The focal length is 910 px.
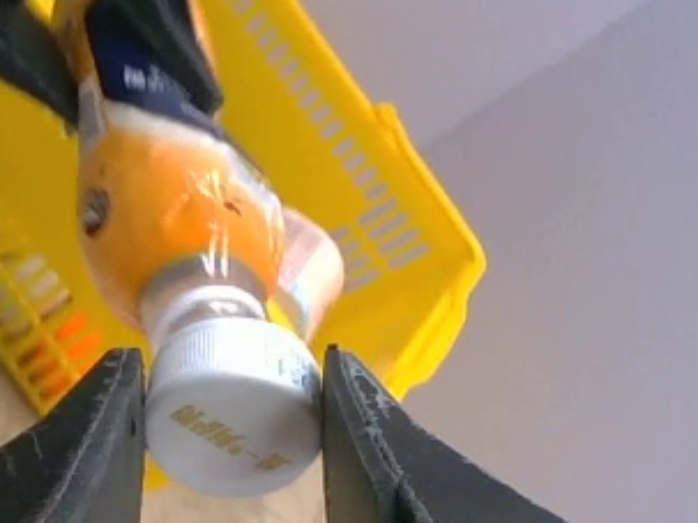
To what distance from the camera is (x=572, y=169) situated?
879mm

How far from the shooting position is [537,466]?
77.5cm

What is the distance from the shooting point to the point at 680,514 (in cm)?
68.0

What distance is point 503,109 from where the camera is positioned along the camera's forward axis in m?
0.973

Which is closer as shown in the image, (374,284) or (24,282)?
(24,282)

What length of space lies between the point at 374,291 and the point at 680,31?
37.5cm

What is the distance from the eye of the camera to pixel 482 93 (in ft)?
3.204

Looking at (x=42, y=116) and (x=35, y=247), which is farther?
(x=35, y=247)

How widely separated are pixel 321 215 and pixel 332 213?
0.010 m

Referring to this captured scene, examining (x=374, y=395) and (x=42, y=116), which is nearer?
(x=374, y=395)

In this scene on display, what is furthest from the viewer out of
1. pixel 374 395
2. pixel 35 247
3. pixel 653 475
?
pixel 653 475

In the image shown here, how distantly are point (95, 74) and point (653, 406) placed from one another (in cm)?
57.5

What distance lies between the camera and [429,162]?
1.016 m

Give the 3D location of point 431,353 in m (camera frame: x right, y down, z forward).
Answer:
(0.053, 0.061, 0.612)

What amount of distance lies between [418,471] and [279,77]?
2.252ft

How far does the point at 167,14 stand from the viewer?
295mm

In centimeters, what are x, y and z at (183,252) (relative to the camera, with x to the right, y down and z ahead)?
(-4.3, -0.2, 23.0)

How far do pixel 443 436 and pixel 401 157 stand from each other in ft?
0.891

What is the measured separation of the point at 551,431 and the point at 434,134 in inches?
14.88

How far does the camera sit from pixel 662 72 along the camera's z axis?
0.856 m

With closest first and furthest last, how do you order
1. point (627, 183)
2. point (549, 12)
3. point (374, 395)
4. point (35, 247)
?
point (374, 395) < point (35, 247) < point (627, 183) < point (549, 12)

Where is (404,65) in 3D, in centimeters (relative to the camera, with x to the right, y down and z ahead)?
(5.4, -19.9, 93.4)

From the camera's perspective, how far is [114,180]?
0.242m
